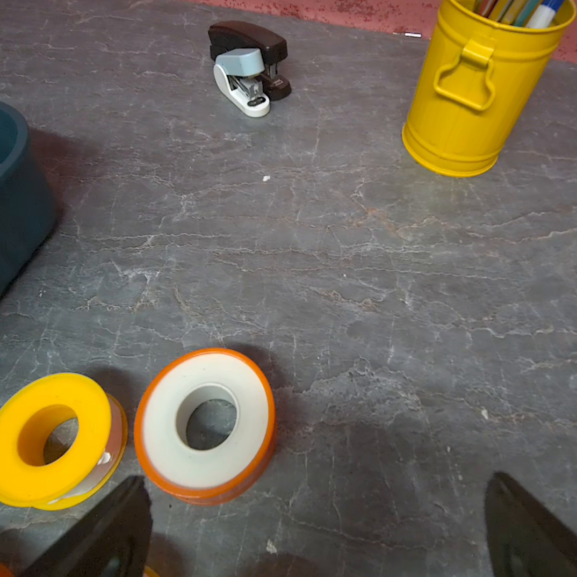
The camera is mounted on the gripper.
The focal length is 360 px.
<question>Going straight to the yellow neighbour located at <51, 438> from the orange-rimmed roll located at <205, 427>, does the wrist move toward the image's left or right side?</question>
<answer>left</answer>
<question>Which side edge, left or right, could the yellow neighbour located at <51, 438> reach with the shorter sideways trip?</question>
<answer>left</answer>
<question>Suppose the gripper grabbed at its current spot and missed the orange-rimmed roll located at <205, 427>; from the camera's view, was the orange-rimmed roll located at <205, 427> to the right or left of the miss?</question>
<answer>left</answer>
